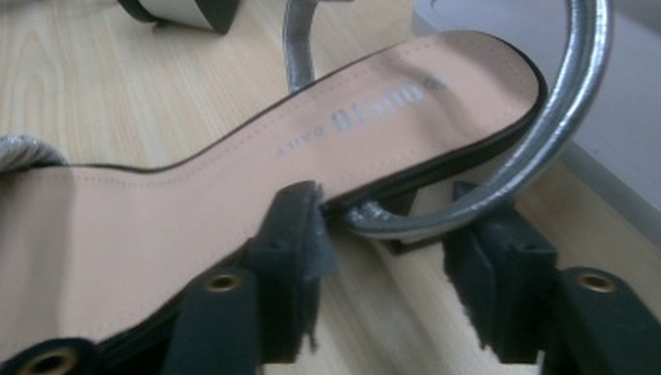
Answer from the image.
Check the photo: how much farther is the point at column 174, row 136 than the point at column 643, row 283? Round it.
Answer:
0.06m
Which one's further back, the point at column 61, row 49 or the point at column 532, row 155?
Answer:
The point at column 61, row 49
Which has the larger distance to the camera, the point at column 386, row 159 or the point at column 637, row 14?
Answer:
The point at column 637, row 14
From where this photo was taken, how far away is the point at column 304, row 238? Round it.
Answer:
0.08m
